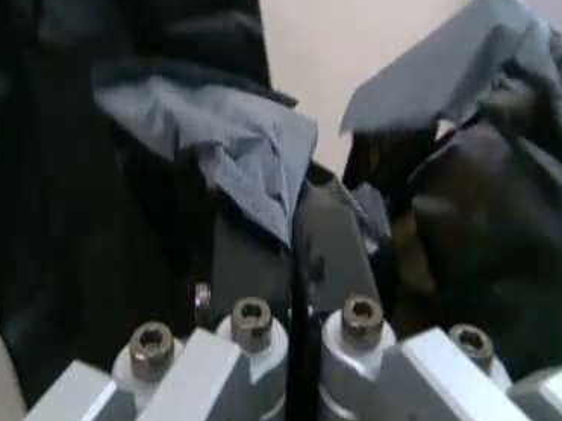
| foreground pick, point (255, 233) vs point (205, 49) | point (255, 233) |
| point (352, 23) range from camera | 62 centimetres |
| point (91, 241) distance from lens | 37 centimetres |
